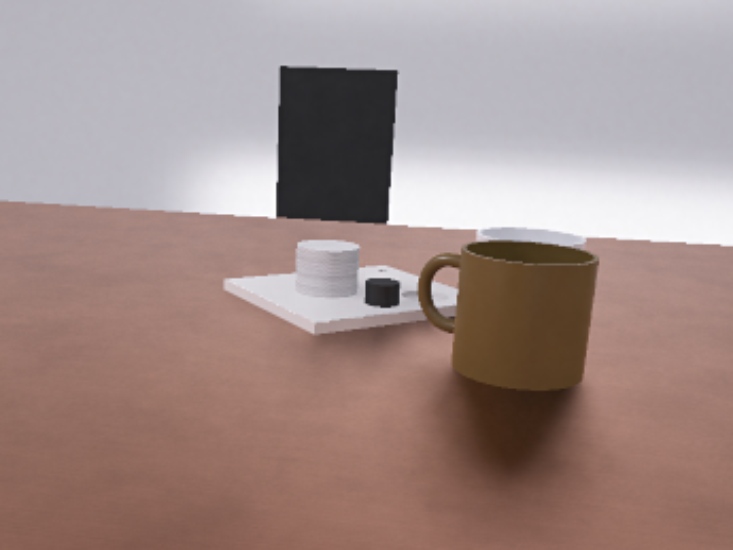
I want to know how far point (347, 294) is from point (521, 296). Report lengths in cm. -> 22
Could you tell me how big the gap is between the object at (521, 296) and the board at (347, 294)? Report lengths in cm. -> 6
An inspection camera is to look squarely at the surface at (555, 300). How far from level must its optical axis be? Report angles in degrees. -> 0
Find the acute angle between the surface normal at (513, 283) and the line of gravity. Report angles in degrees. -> 90
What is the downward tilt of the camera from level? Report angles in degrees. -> 12
